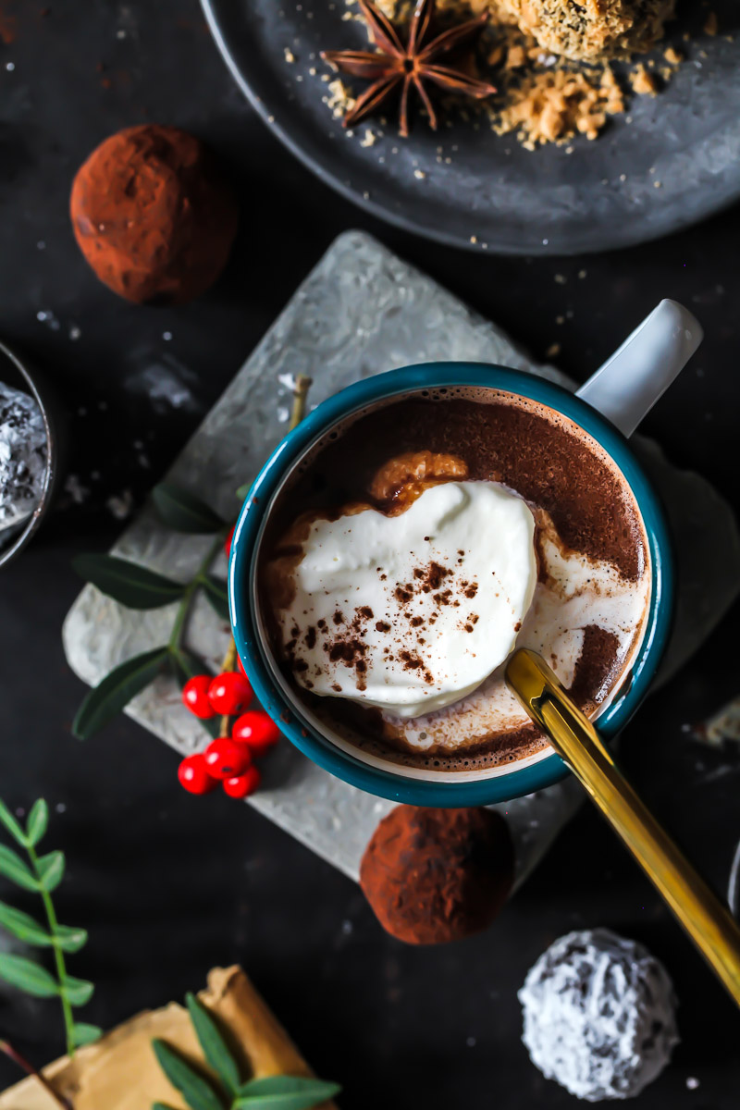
Question: 1 in: is the whipped cream dollop wider than that? Return JSON.
Answer: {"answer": true}

Question: Tell me if the cocoa-dusted truffle located at (154, 215) would slide into a 3 in opening without touching the sides. Return JSON.
Answer: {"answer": true}

Question: How wide is the white coconut-coated truffle located at (599, 1016), for grasping purposes in inches? Return JSON.
Answer: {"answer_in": 1.4}

